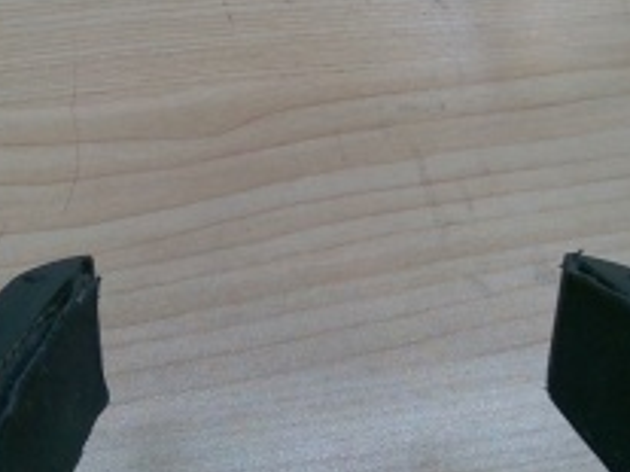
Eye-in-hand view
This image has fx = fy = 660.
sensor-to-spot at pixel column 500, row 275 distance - 15.6 centimeters
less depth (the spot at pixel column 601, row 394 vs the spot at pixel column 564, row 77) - The spot at pixel column 601, row 394
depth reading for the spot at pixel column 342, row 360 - 14.2 centimeters
